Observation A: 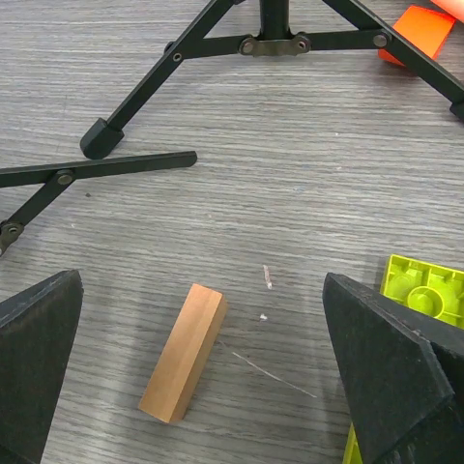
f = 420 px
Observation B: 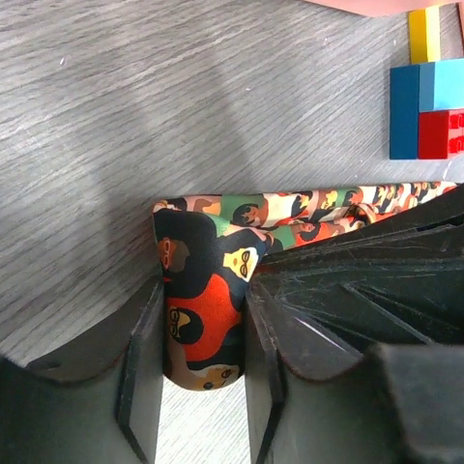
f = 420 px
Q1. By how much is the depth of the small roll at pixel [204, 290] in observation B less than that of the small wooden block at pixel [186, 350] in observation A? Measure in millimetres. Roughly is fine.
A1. 33

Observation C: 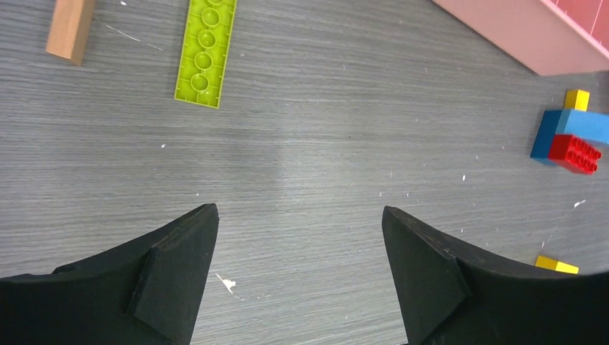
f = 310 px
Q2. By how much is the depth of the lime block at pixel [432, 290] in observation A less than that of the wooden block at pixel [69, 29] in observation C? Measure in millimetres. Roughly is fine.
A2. 28

